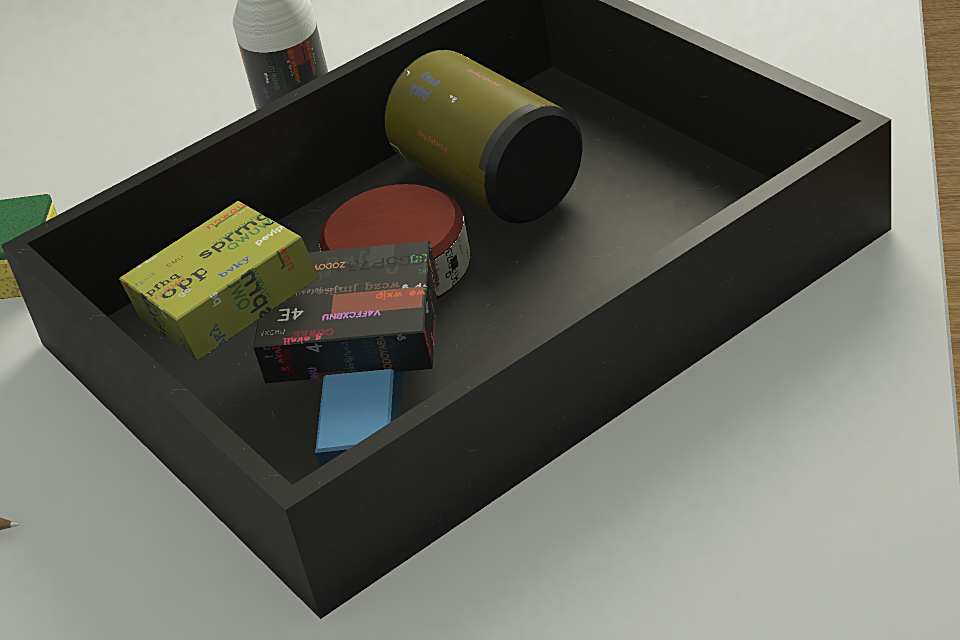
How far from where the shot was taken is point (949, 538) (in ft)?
2.620

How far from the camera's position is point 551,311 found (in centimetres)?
96.6

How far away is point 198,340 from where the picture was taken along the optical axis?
2.903ft

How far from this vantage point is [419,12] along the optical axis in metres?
1.259

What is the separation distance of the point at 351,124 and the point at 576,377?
0.295 m

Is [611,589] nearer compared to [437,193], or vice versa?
[611,589]

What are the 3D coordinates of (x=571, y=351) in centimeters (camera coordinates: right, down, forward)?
(4.5, 1.6, 85.0)

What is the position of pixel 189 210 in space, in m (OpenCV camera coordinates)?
(-0.174, -0.066, 1.030)

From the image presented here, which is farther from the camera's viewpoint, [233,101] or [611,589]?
[233,101]

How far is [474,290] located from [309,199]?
152mm

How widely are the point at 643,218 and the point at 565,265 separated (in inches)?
2.36

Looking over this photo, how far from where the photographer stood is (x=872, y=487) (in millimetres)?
830

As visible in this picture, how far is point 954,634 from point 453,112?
43.0 cm

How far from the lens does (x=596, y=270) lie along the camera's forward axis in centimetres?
98.8

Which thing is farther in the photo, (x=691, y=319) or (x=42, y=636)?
(x=691, y=319)

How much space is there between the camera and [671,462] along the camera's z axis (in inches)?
34.03

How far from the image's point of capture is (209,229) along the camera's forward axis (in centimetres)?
93.7
